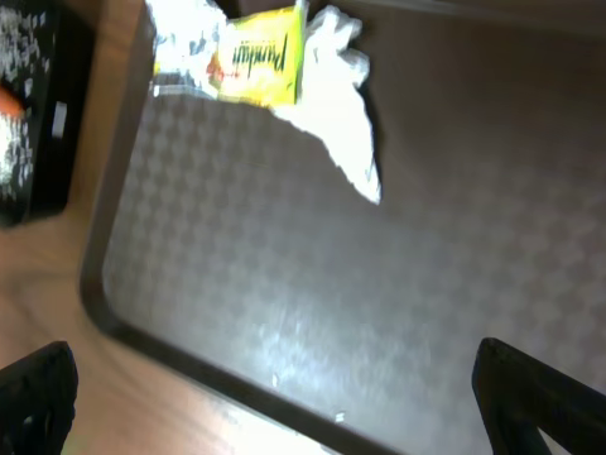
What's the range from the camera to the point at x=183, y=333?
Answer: around 303 mm
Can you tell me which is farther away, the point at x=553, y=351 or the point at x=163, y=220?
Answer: the point at x=163, y=220
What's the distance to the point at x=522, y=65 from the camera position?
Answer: around 244 mm
